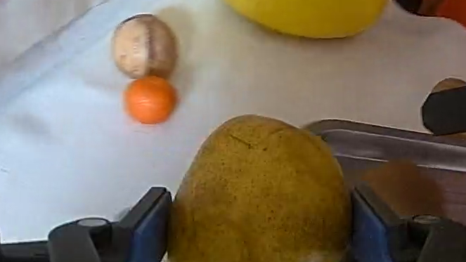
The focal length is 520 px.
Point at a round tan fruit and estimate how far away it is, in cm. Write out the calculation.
Location: (146, 49)
Endpoints: (112, 46), (177, 46)
Apparent size = 177 - 112 = 65 px
Physical size: about 4.7 cm
Depth = focal length * physical size / apparent size = 520 * 4.7 / 65 = 37.6 cm
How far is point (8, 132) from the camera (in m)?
0.296
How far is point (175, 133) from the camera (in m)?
0.335
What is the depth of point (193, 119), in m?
0.350
